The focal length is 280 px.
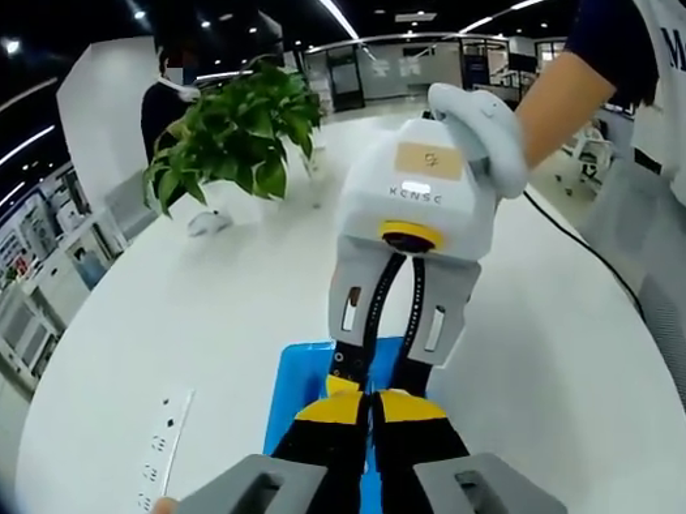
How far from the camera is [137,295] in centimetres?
47.7

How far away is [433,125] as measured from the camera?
107 mm

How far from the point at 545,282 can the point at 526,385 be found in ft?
0.52

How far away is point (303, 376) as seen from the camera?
24.9cm

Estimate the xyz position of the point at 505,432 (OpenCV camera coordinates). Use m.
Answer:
(0.135, 0.149, 0.170)

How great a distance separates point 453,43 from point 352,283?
7.05 meters

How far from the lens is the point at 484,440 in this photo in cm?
17.1

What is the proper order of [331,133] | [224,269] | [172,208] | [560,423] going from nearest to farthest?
[560,423] → [224,269] → [172,208] → [331,133]

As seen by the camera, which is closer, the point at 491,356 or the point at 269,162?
the point at 491,356

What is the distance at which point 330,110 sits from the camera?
6.00m

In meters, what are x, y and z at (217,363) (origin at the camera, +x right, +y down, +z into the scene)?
(-0.160, 0.129, 0.302)

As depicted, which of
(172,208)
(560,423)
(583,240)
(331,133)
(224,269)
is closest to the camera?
(560,423)

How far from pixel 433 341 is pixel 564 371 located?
0.607 feet

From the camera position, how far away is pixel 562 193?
1885 millimetres

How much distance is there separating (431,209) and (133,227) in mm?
2447

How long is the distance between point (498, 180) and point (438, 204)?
3.6 cm

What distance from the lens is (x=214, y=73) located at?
4.20 m

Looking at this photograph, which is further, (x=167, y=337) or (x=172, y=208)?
(x=172, y=208)

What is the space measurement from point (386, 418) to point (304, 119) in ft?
1.68

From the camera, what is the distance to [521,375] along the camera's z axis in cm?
20.8

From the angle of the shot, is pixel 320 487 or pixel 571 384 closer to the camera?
pixel 320 487

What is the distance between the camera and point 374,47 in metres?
5.01

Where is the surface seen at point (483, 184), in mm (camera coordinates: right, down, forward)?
(60, -32, 106)
